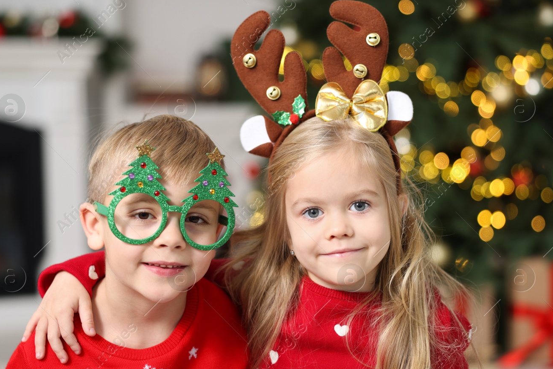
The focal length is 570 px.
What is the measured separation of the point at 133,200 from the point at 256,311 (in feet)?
1.18

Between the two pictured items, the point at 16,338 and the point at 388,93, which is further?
the point at 16,338

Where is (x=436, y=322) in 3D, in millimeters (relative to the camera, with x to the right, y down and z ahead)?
(295, 253, 1042)

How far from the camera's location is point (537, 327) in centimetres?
211

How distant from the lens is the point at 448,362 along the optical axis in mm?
1016

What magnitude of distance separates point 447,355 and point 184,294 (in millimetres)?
485

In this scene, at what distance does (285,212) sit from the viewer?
1031mm

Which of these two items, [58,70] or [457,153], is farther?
[58,70]

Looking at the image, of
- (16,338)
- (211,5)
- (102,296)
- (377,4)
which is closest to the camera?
(102,296)

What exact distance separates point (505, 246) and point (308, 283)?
126 cm

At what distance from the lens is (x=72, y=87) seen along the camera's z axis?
8.91ft

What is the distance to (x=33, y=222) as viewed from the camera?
2.79 meters

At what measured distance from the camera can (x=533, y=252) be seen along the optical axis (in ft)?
6.80

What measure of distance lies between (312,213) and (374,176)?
0.41ft

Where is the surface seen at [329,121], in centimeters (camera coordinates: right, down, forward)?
(10, -11, 101)

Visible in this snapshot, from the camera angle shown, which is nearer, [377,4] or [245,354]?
[245,354]

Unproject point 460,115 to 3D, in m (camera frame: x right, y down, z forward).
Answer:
(0.64, -0.24, 1.98)

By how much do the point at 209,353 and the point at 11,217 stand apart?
7.38 ft

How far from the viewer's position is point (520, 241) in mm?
2040

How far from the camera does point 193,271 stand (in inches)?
35.7

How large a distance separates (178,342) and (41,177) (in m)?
2.11

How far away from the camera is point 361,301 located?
3.38 feet

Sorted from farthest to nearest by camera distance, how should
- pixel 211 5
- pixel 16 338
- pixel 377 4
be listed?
pixel 211 5 > pixel 16 338 > pixel 377 4
